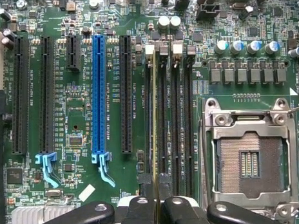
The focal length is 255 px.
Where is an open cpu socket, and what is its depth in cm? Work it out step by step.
Pixel: (251, 161)
Opposite edges: (204, 164), (297, 157)
Size in pixels = sqrt((297 - 204)^2 + (164 - 157)^2) = 93 px
Real size ≈ 7.4 cm
Distance from the camera = focal length * real size / size in pixels = 255 * 7.4 / 93 = 20.3 cm
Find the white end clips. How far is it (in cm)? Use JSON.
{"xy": [149, 49], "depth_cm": 18.6}
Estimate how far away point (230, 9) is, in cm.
21.0
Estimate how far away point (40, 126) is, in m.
0.198
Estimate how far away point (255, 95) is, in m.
0.205
